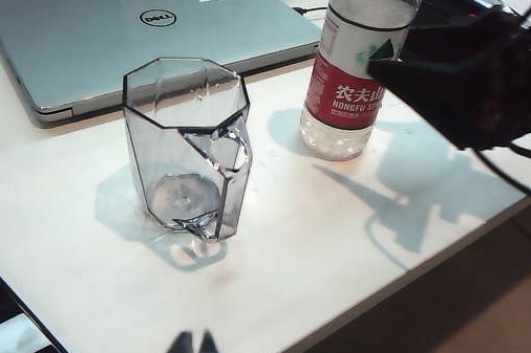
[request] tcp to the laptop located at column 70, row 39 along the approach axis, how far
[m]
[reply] That'd be 0.409 meters.
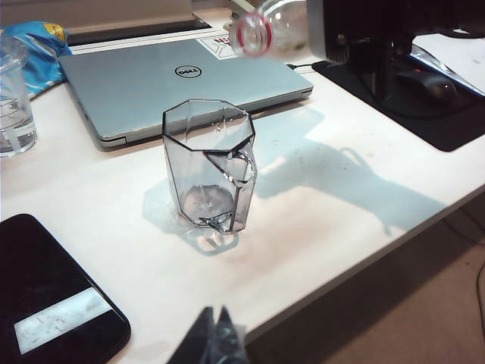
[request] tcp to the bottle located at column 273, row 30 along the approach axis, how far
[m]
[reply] That'd be 0.244 meters.
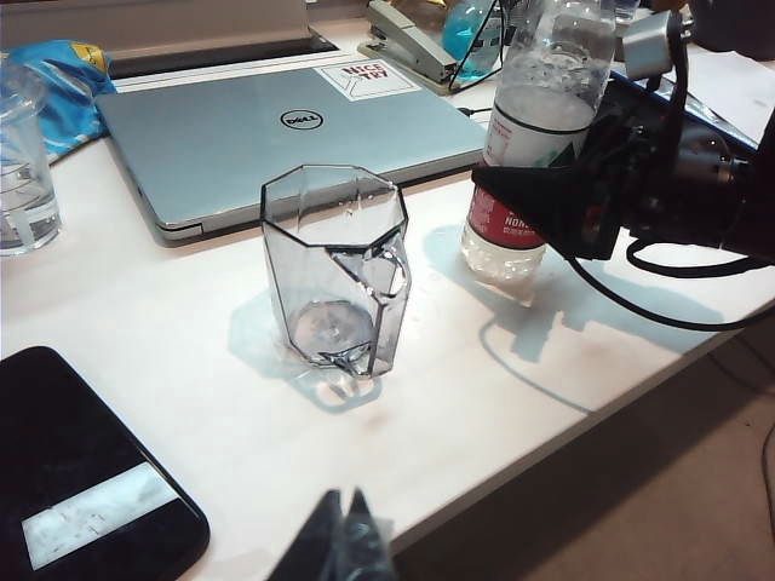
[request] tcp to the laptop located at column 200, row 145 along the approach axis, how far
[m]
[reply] That'd be 0.409 meters.
